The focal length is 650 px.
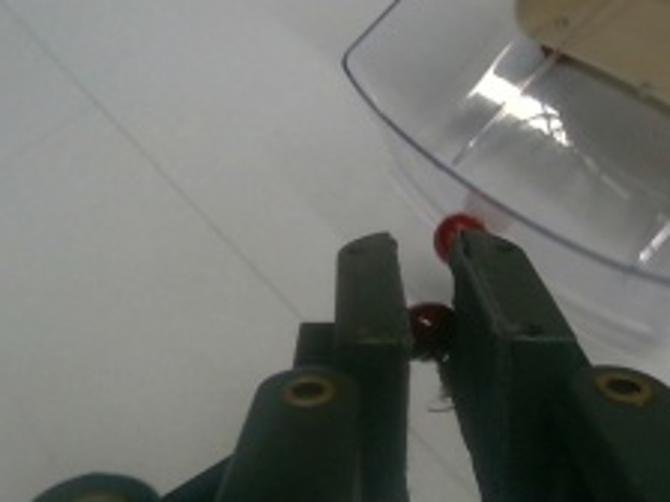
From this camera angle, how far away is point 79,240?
0.27m

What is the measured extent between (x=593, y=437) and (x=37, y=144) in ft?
0.97

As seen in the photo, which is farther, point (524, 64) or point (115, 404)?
point (524, 64)

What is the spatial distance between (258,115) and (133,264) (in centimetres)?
8.5

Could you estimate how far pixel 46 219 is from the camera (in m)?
0.28

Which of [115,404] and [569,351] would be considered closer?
[569,351]

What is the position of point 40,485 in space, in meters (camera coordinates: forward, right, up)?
(0.213, -0.094, -0.076)

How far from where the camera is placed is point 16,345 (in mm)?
245

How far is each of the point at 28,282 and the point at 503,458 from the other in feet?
0.76

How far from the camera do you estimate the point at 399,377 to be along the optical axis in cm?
7.9

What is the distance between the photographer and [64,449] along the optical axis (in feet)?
0.71

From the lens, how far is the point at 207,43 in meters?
0.32

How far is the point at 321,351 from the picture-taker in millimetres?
86

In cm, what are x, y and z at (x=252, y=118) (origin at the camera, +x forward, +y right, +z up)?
(28.7, -3.5, 5.8)

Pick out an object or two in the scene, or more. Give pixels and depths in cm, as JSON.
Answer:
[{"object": "small red knob", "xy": [429, 327], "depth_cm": 10.2}]

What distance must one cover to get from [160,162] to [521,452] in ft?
0.77

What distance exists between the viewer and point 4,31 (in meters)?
0.35

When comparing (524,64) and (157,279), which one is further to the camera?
(524,64)
